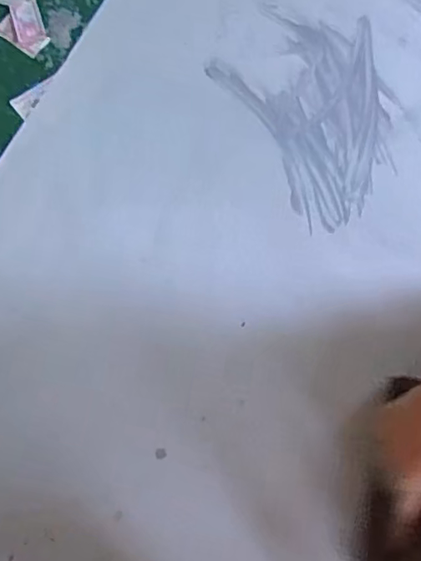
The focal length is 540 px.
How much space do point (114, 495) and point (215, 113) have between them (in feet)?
1.29

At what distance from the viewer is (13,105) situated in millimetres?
1367

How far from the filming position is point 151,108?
583 millimetres

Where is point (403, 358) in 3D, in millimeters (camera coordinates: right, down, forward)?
(175, 71, 484)

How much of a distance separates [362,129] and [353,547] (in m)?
0.40

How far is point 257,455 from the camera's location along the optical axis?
1.506ft

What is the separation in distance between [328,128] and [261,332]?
0.23m

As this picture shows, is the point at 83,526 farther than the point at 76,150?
No

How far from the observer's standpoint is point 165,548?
441 millimetres

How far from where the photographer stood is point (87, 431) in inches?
18.58

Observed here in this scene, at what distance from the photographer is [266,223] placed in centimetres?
54.6

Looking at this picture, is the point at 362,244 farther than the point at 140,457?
Yes

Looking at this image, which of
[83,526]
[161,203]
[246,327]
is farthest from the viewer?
[161,203]

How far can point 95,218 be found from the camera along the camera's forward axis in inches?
21.69

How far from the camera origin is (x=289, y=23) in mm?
619

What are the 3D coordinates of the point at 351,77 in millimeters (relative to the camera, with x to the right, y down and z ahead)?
(153, -220, 595)

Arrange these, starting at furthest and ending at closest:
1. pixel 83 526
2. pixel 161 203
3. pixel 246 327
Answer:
pixel 161 203 → pixel 246 327 → pixel 83 526

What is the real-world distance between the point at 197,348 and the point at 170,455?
9.9 cm

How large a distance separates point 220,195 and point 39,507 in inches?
13.34

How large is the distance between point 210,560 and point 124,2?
0.59 metres

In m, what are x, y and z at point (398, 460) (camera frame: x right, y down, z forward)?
(0.140, 0.135, 0.396)

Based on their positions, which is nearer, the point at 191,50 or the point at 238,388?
the point at 238,388

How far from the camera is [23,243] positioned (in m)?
0.54
